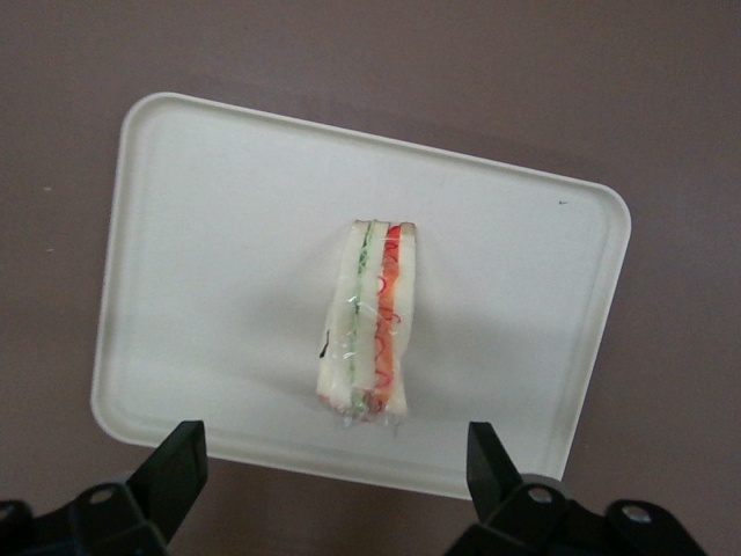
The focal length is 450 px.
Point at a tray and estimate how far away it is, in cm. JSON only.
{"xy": [210, 232], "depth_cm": 32.9}
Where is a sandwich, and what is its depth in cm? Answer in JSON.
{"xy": [372, 326], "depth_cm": 29.8}
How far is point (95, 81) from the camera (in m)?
0.315
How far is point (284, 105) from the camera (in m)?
0.321
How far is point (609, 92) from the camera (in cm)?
32.5
